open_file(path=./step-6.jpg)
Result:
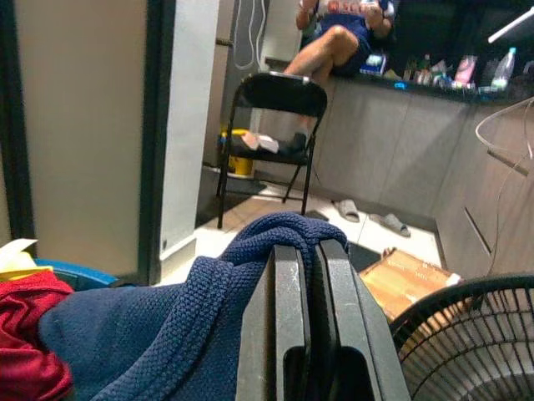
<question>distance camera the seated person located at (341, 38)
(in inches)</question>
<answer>approximately 61.6 inches</answer>
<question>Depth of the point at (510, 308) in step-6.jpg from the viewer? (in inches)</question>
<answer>approximately 10.5 inches</answer>
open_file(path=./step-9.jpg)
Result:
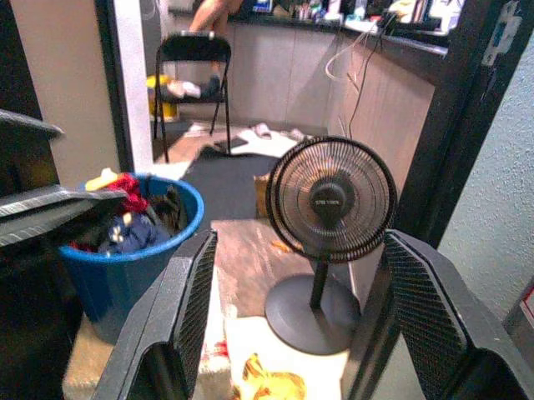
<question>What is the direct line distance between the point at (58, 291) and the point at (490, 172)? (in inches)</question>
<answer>approximately 32.7 inches</answer>
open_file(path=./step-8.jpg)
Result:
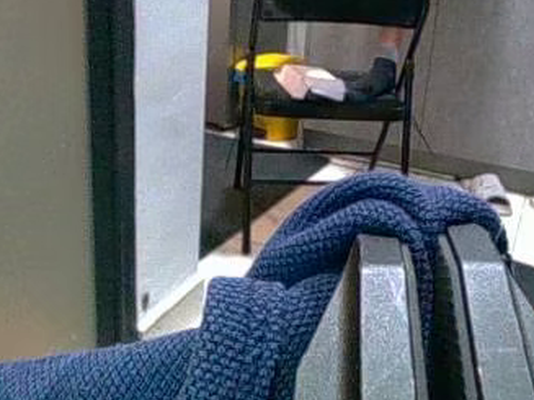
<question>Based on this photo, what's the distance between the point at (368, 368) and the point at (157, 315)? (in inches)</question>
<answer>approximately 47.0 inches</answer>
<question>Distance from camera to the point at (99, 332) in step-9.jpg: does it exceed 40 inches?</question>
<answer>no</answer>
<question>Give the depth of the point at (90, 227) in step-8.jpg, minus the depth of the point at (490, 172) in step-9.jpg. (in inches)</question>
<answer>25.1 inches</answer>
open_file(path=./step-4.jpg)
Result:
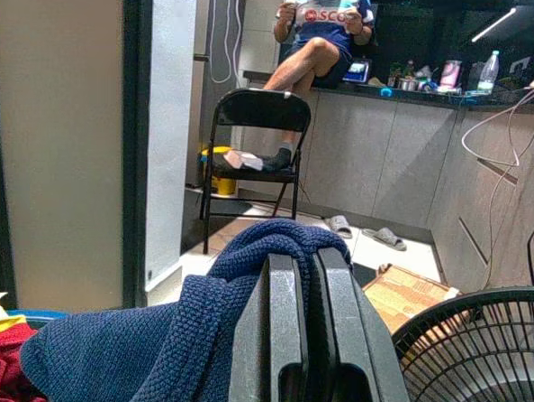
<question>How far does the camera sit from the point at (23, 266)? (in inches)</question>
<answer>approximately 34.6 inches</answer>
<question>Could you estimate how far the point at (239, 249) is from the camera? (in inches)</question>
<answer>approximately 4.5 inches</answer>
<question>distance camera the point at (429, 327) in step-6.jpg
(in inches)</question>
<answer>approximately 11.9 inches</answer>
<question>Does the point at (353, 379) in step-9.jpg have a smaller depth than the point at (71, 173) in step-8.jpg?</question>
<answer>yes</answer>
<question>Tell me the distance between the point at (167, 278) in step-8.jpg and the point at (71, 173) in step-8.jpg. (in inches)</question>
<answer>approximately 12.1 inches</answer>
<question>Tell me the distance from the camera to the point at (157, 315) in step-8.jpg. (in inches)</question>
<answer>approximately 48.6 inches</answer>
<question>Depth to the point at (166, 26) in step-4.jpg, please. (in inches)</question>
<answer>approximately 37.9 inches</answer>
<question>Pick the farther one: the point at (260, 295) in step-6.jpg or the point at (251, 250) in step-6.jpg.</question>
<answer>the point at (251, 250) in step-6.jpg</answer>
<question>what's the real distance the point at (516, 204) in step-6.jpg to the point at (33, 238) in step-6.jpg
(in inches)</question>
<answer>approximately 49.9 inches</answer>
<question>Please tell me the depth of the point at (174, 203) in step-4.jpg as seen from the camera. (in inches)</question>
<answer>approximately 46.1 inches</answer>
